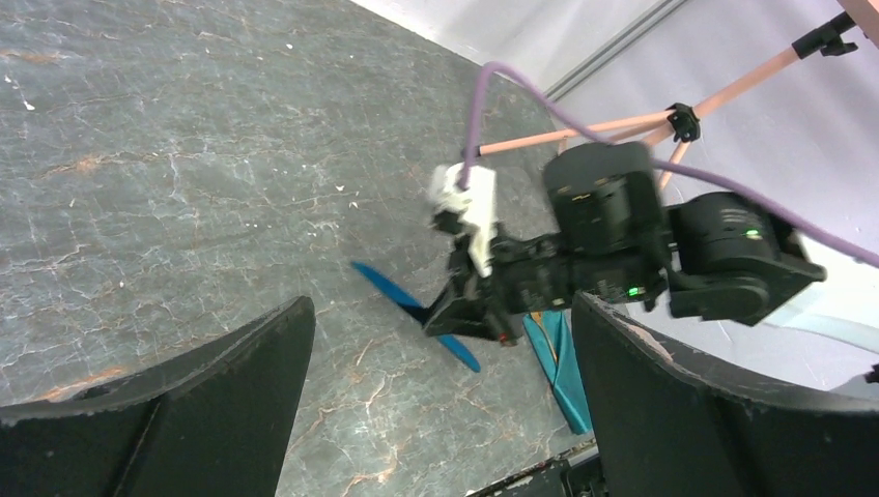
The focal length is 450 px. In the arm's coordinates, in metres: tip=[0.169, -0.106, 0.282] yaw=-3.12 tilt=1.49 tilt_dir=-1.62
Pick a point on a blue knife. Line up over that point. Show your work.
Blue knife: pixel (383, 284)
Spot straight below the gripper: (203, 436)
Gap right in the picture ≈ 0.141 m
Gap up in the picture ≈ 0.175 m
Picture right, in the arm's axes = (cos(yaw), sin(yaw)) = (cos(-3.12), sin(-3.12)) = (-1.000, -0.022)
Picture up, in the arm's axes = (-sin(yaw), cos(yaw)) = (0.022, -1.000)
Move = gap right · picture right + gap up · picture up = 0.141 · (-1.000, -0.022) + 0.175 · (0.022, -1.000) = (-0.137, -0.178) m
Target = tip + move = (0.169, -0.106) + (-0.137, -0.178) = (0.032, -0.284) m
Length of the move = √((-0.137)² + (-0.178)²) = 0.225 m
Already lined up (within 0.02 m)? 0.225 ≥ 0.02, so no
